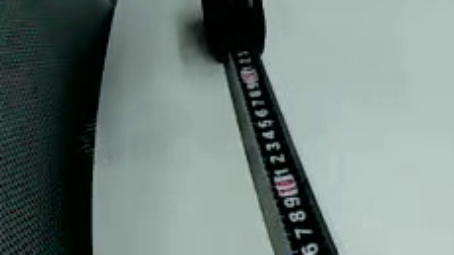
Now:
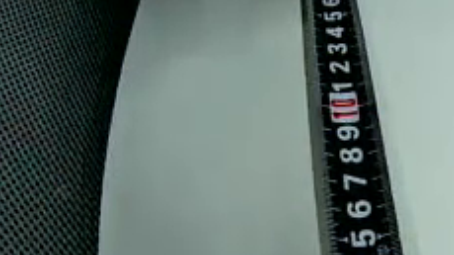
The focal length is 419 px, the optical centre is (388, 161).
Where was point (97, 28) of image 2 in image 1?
[67, 115]
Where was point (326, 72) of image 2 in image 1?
[264, 129]
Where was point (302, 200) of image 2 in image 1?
[258, 213]
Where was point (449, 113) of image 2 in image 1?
[347, 150]
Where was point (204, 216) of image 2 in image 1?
[187, 234]
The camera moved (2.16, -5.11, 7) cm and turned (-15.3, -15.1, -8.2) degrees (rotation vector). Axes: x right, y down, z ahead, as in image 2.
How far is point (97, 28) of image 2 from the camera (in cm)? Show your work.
Match in image 1: (67, 115)
Lens distortion: too large to triangulate
Estimated depth ≈ 20.3 cm
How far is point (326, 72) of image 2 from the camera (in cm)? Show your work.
Match in image 1: (264, 129)
Lens distortion: small
With the camera's turn undone = (264, 129) rotated by (15.3, 15.1, 8.2) degrees = (388, 5)
Parallax in y = 5 − 72 = -67 px
Pixels from centre = 5 − 161 = -156 px
Depth = (focal length × move down − pixels from centre × move ahead) ÷ parallax = (419 × (-5.11) − (-156) × 7) ÷ (-67) = (-2141.09 − (-1092)) ÷ (-67) = -1049.09 ÷ (-67) = 15.7 cm
